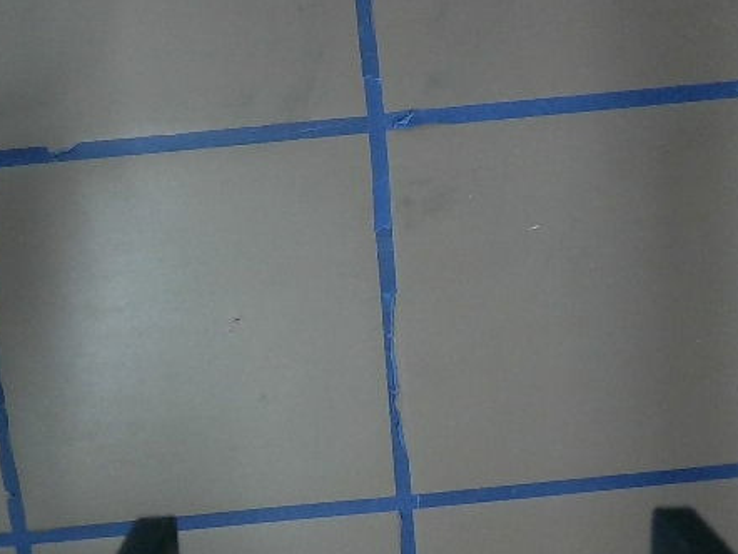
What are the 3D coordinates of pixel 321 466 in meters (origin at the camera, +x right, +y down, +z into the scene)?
(-0.030, 0.119, 0.490)

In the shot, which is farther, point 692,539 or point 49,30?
point 49,30

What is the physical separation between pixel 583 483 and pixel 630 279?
0.440ft

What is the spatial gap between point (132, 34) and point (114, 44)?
12 mm

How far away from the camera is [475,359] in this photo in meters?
0.481

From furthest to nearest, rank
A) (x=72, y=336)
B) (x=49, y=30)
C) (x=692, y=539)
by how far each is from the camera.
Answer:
1. (x=72, y=336)
2. (x=49, y=30)
3. (x=692, y=539)

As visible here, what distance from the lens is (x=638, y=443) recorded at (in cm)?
49.6

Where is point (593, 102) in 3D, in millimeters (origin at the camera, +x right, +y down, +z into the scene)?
(131, -102, 452)

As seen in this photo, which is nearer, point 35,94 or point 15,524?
point 35,94

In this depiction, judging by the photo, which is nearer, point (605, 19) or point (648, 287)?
point (605, 19)

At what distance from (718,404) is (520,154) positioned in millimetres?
204

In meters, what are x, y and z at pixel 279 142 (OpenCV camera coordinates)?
(-0.052, -0.078, 0.449)

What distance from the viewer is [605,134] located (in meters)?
0.456

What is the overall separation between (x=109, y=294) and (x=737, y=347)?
38.6 cm

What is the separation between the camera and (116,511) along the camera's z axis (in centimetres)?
48.8

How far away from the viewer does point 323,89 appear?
0.444 m

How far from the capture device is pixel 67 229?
452mm

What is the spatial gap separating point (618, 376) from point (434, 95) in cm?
20.7

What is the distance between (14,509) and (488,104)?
38.3 cm

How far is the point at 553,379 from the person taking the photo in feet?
1.593

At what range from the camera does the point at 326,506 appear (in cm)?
49.6

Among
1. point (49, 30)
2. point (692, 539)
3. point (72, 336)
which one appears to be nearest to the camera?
point (692, 539)

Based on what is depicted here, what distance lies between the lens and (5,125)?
43.9 cm
